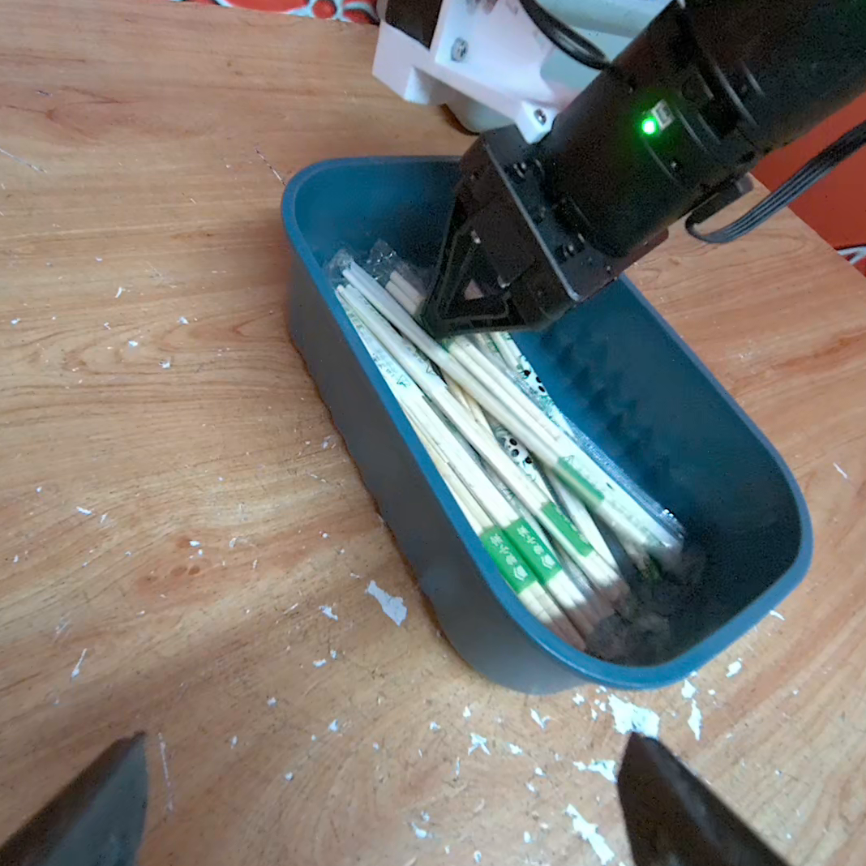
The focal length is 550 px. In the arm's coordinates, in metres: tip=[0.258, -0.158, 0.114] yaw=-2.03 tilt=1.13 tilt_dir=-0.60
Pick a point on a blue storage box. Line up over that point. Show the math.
Blue storage box: pixel (627, 379)
Where the gripper would land: (289, 820)
Offset right in the image ≈ 0.152 m
Offset up in the image ≈ 0.181 m
Image right, in the arm's axes = (cos(yaw), sin(yaw)) = (cos(-2.03), sin(-2.03)) = (-0.443, -0.896)
Image up, in the arm's axes = (-sin(yaw), cos(yaw)) = (0.896, -0.443)
Move = offset right × image right + offset up × image up = 0.152 × (-0.443, -0.896) + 0.181 × (0.896, -0.443) = (0.095, -0.216) m
New position = tip + move = (0.258, -0.158) + (0.095, -0.216) = (0.353, -0.374) m
Length of the move = √(0.095² + (-0.216)²) = 0.236 m
Lined up before the move (within 0.02 m)? 0.236 ≥ 0.02, so no
